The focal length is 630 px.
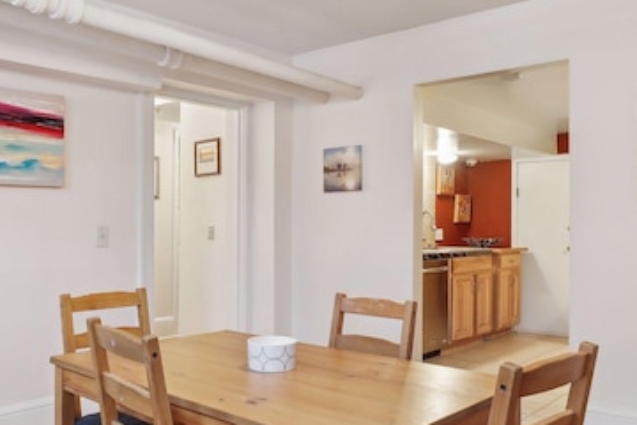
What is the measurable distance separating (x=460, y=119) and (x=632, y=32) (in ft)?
9.39

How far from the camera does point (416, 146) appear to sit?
163 inches

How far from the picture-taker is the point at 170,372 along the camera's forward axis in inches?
70.4

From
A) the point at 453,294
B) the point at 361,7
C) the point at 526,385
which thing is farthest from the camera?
the point at 453,294

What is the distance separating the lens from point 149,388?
4.59ft

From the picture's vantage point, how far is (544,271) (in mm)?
6764

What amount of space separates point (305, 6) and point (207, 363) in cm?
235

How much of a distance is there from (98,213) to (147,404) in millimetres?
2338

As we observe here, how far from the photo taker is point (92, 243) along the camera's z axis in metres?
3.51

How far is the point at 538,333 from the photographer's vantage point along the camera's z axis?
672cm

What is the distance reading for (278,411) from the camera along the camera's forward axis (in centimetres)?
144

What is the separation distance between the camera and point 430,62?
13.2 ft

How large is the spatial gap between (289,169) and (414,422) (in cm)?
341

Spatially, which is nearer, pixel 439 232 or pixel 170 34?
pixel 170 34

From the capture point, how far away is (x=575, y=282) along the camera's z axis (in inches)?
138

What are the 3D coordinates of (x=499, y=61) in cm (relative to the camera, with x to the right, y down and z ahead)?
(102, -85, 376)

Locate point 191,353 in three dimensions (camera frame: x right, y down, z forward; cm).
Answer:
(-42, 47, 204)

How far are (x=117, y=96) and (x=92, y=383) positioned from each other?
7.46 ft

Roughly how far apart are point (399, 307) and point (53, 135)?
6.99ft

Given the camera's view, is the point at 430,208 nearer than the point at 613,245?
No

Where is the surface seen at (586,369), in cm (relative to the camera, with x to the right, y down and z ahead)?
(54, 32, 134)

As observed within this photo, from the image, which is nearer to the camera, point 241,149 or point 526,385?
point 526,385

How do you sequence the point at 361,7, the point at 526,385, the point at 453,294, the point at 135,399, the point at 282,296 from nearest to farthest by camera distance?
the point at 526,385, the point at 135,399, the point at 361,7, the point at 282,296, the point at 453,294
